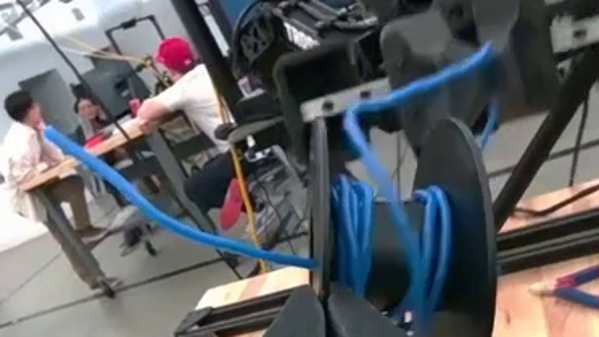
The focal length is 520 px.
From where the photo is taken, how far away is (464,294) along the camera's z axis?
136mm

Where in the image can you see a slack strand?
(165, 213)

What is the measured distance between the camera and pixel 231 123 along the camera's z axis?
1219 mm

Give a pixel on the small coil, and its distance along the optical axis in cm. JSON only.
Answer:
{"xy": [359, 252], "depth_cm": 13.5}

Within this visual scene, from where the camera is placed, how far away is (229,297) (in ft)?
3.161

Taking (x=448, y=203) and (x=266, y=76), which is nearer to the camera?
(x=448, y=203)

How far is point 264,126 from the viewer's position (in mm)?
1101

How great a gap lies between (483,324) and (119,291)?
12.391 ft

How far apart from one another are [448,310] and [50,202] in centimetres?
367.5

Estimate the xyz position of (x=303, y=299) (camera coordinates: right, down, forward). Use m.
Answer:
(0.001, 0.023, 0.091)

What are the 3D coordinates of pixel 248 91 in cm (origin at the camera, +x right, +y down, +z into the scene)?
(-11.1, -16.6, 115.2)

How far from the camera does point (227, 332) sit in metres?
0.840

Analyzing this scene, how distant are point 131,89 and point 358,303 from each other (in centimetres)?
376.9

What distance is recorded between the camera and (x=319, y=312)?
0.085 meters

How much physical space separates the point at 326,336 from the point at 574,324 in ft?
1.814

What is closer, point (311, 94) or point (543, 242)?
point (311, 94)

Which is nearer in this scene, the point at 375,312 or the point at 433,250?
the point at 375,312

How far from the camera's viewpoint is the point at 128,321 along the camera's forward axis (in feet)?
9.910

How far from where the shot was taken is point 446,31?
263 mm
